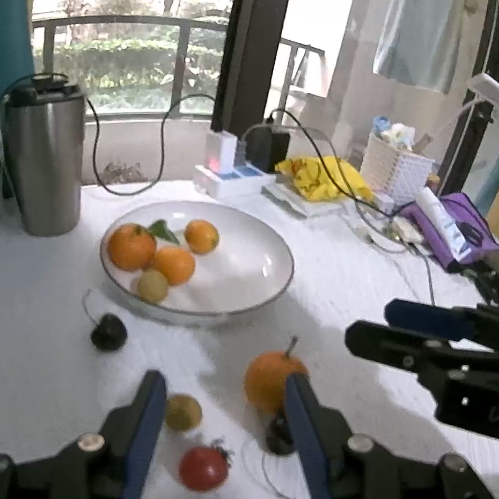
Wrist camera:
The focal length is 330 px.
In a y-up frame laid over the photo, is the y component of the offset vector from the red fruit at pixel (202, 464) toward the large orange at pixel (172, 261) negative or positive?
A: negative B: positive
B
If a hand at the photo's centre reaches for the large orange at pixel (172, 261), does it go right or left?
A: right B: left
B
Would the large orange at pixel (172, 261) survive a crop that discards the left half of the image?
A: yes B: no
B
